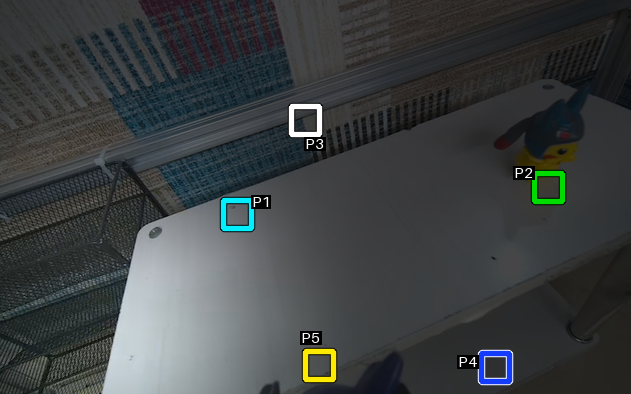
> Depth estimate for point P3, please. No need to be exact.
0.44 m
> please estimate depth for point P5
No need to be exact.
0.18 m
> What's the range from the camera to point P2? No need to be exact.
0.23 m
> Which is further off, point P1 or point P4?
Point P4
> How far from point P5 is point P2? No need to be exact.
0.22 m
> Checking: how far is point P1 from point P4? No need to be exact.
0.40 m
